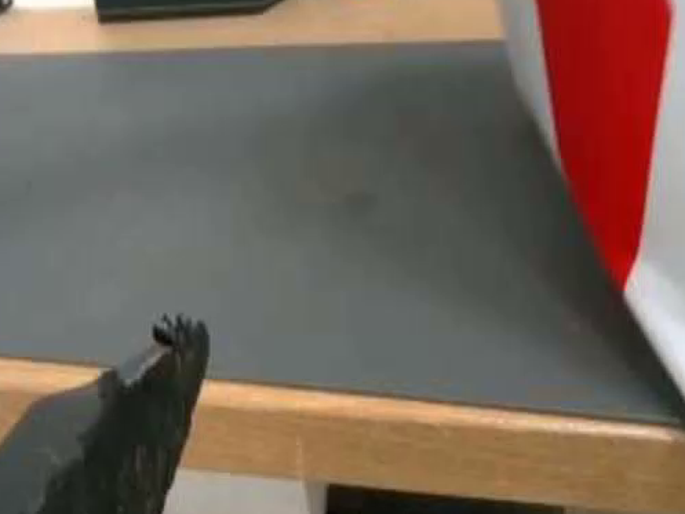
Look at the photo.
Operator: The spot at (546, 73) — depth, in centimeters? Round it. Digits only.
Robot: 24
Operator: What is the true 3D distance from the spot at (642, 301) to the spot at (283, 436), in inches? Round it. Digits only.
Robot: 5
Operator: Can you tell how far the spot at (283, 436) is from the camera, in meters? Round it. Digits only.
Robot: 0.24
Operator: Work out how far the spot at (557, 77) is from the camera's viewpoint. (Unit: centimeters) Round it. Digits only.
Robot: 23
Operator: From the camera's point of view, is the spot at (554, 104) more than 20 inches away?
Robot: no
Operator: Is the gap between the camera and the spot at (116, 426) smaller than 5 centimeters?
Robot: no
